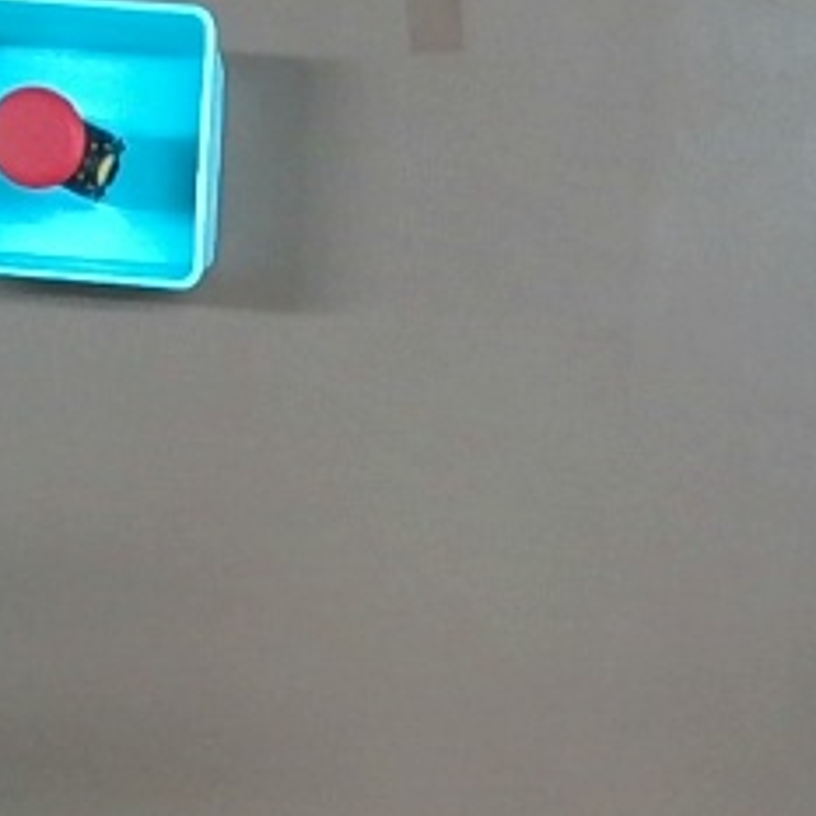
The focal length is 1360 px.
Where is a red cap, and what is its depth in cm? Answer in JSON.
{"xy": [36, 134], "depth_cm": 52.3}
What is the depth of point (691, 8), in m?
0.590
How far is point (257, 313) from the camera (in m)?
0.614
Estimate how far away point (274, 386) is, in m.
0.619
